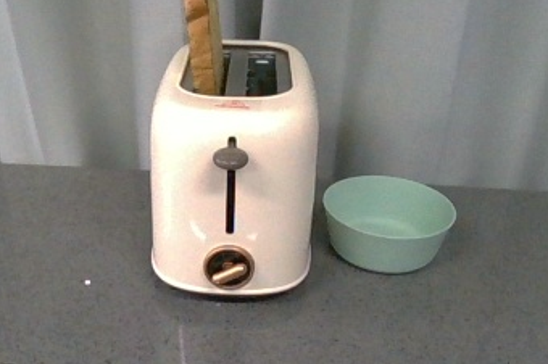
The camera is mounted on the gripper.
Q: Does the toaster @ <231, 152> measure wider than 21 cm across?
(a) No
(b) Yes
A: a
